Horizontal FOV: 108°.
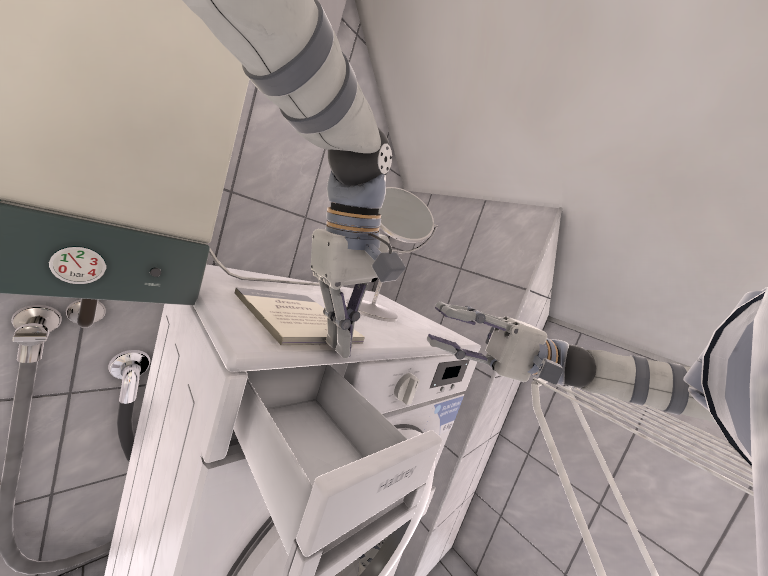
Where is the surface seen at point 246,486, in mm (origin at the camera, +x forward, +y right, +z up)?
(351, -172, -249)

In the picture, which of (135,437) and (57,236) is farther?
(135,437)

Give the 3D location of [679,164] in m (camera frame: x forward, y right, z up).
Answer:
(0.502, 0.530, 0.221)

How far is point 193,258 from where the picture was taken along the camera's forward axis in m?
0.40

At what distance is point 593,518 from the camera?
813mm

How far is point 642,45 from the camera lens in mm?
446

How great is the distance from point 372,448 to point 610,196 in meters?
0.69

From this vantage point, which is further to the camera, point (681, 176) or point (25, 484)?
point (25, 484)

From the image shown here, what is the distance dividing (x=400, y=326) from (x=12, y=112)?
59.3 cm

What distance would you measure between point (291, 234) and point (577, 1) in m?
0.75

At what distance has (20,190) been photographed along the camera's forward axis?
0.925ft

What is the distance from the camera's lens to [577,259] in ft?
2.46

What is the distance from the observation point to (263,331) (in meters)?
0.38

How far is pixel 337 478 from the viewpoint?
8.42 inches

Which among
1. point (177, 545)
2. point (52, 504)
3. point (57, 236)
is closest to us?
point (57, 236)

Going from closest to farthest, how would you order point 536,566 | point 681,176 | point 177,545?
1. point 177,545
2. point 681,176
3. point 536,566

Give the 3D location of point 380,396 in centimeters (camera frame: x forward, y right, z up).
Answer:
(48.1, -0.6, -18.6)

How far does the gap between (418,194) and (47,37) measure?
87.1 centimetres

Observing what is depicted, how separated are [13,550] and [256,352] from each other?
812 millimetres

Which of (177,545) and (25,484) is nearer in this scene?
(177,545)

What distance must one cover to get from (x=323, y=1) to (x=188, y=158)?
599 mm

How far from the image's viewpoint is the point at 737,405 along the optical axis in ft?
0.37

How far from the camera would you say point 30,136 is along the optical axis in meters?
0.28
